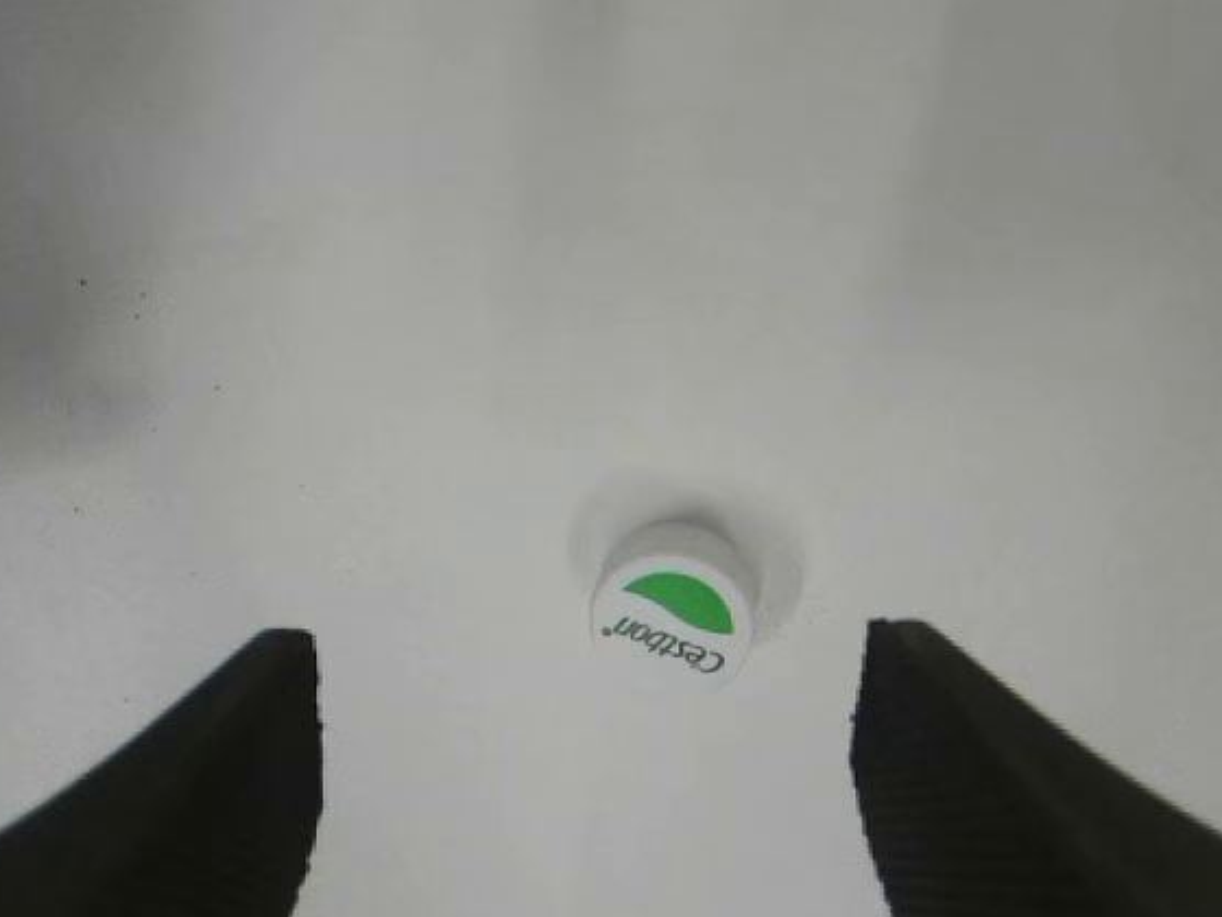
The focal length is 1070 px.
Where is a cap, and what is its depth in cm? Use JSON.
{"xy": [668, 608], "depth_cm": 18.8}
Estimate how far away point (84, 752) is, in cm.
23.7
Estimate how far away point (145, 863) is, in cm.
7.8
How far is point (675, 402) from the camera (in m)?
0.180
